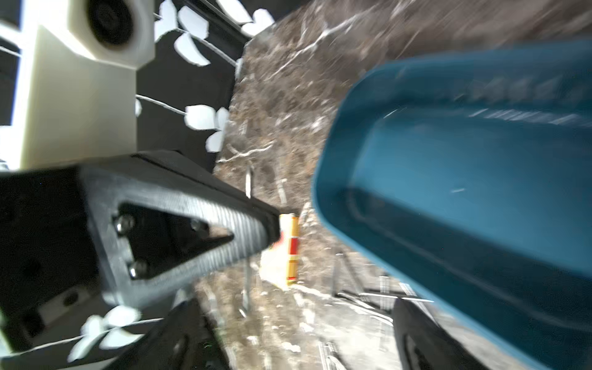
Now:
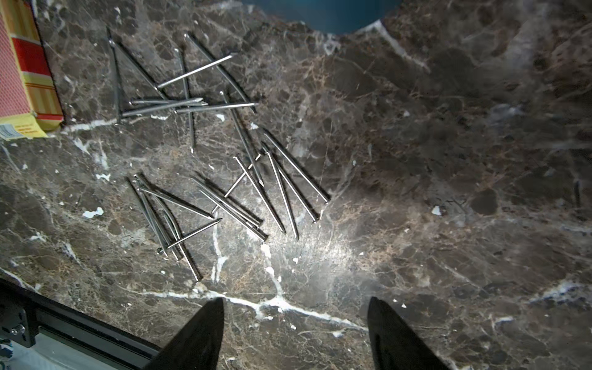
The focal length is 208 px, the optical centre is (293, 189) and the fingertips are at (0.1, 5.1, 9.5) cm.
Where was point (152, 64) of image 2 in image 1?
[360, 274]
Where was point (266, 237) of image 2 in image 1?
out of view
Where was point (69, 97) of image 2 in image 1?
[301, 268]
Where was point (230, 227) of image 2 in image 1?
out of view
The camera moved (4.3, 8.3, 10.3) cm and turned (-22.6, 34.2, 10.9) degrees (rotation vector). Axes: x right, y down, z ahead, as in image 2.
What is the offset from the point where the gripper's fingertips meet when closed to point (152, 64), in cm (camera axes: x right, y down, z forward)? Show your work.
Match in image 1: (360, 274)
Lens distortion: small, but non-square pixels can throw off triangulation
Depth by eye ≈ 17.1 cm
Right of the camera ≈ -11.6 cm
Down from the camera ≈ -9.7 cm
From the fingertips = (right, down, depth) - fingertips = (-11.6, -9.7, 17.1) - (0.1, 5.1, 9.5) = (-11.7, -14.8, 7.6) cm
Between the fingers? no
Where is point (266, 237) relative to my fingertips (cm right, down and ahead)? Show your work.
Match in image 1: out of view, so can't triangulate
Depth by eye ≈ 18.4 cm
Right of the camera ≈ -2.4 cm
Down from the camera ≈ 3.9 cm
From the fingertips = (right, down, depth) - fingertips = (-2.4, 3.9, 18.4) - (0.1, 5.1, 9.5) = (-2.5, -1.2, 8.9) cm
Between the fingers? no
